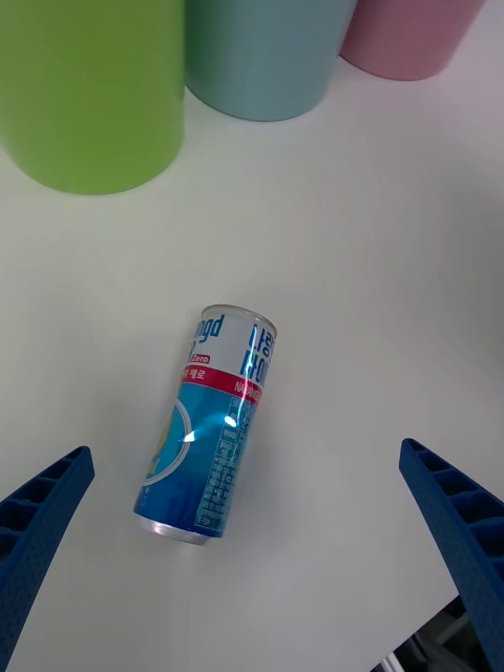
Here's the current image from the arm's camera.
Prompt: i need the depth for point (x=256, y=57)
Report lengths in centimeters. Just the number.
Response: 31.3

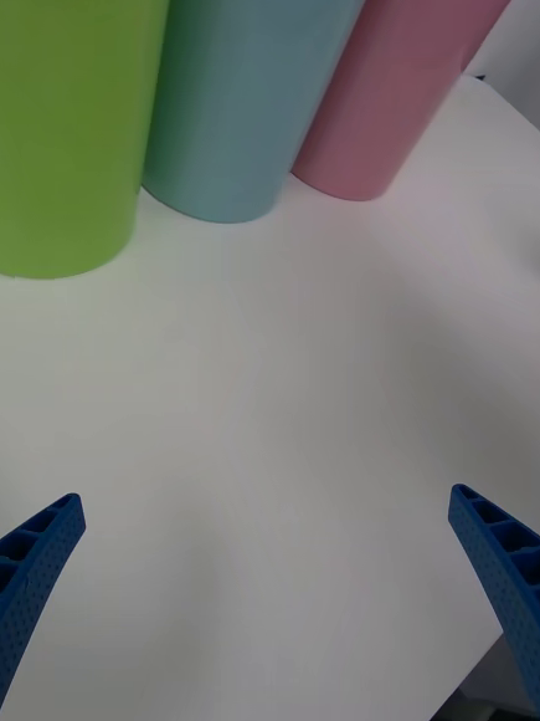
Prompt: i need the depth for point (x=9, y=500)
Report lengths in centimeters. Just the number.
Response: 26.5

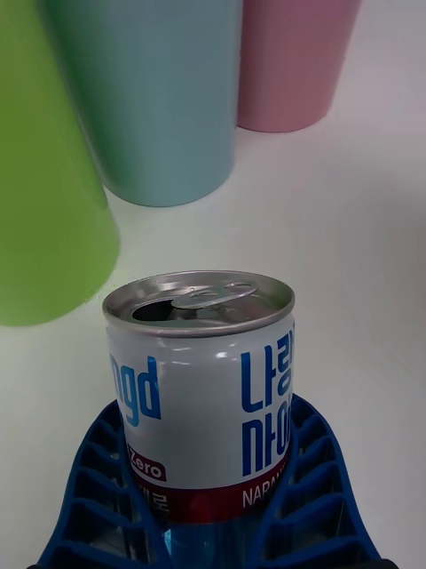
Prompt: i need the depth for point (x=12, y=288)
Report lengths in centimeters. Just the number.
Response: 23.2

